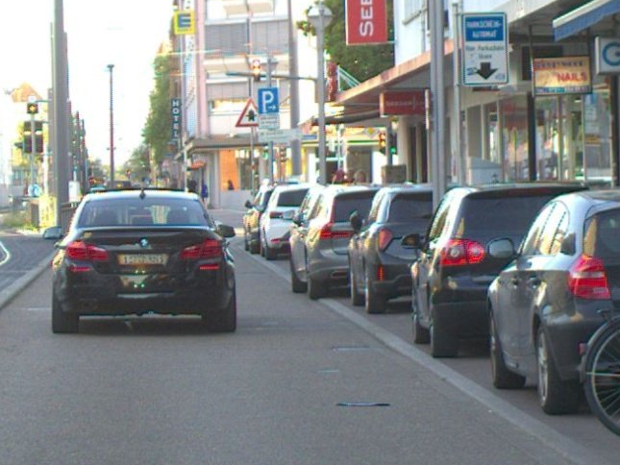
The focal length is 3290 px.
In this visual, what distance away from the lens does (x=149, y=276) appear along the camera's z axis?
32.4 metres

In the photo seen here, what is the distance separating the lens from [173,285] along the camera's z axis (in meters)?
32.3

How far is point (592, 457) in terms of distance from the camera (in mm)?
18590

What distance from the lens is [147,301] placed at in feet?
106

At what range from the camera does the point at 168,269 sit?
32164 millimetres

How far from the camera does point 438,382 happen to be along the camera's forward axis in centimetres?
2588
